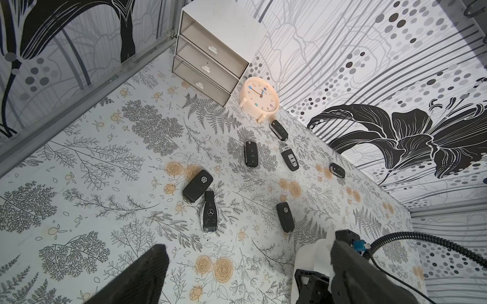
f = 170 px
Q1. How deep is the car key @ (286, 152) relative to the fingertips, in the gripper's pointing direction (mm)?
A1. about 387 mm

Q2. Does the end effector need a leftward or rightward shift to align with the car key @ (286, 152)?
A2. right

